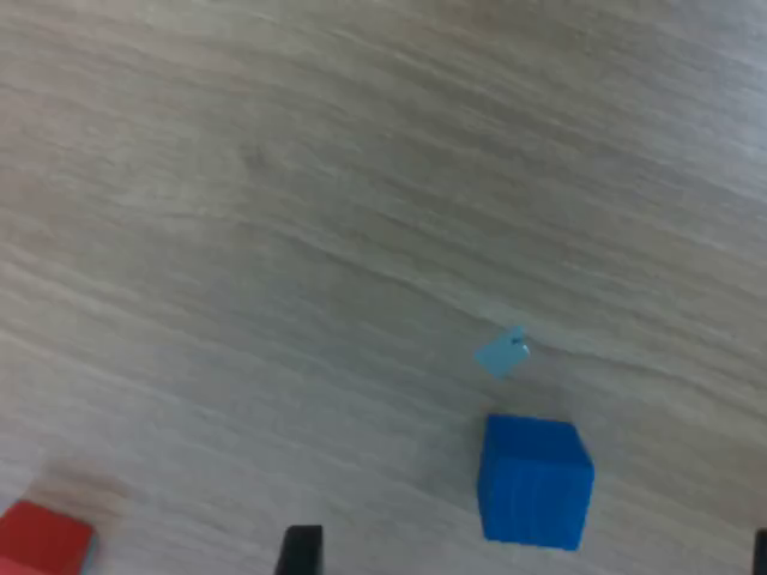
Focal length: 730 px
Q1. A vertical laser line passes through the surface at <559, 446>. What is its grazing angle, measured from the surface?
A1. 1°

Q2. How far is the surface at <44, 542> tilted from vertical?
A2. 2°

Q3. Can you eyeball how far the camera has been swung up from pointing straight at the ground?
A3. 17°

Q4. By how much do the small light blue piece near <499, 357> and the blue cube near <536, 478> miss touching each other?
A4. 0.011 m

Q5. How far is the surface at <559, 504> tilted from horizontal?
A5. 3°

